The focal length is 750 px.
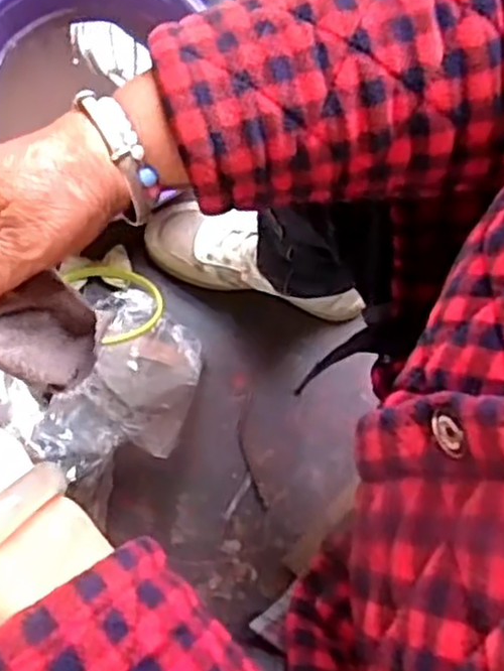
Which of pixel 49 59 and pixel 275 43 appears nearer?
pixel 275 43

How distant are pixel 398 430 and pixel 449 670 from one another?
0.078 meters

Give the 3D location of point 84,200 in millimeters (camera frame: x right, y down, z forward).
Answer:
(-69, -56, 296)

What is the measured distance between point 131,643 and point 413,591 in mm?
94

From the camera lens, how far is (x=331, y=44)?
11.81 inches

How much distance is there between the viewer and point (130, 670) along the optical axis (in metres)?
0.258

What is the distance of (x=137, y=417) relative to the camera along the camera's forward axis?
2.304ft

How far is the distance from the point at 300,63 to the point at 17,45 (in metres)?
0.599

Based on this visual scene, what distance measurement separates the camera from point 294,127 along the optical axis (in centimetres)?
30.5

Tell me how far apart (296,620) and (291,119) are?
244 millimetres

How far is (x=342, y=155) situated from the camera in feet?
1.052

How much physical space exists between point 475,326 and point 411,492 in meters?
0.062

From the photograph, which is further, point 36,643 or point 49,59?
point 49,59

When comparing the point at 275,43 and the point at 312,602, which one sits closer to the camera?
the point at 275,43

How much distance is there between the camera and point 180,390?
73.1cm

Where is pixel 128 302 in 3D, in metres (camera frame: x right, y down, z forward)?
(-0.128, -0.035, 0.757)

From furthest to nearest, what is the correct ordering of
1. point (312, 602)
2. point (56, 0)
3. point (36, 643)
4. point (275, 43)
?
point (56, 0), point (312, 602), point (275, 43), point (36, 643)

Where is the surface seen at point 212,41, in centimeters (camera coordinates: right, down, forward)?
(-1.7, -12.3, 30.2)

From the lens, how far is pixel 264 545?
793mm

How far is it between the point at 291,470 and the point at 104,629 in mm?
562

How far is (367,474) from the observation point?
29.7cm

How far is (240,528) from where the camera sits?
0.793 m

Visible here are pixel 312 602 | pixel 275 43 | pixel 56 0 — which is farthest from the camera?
pixel 56 0
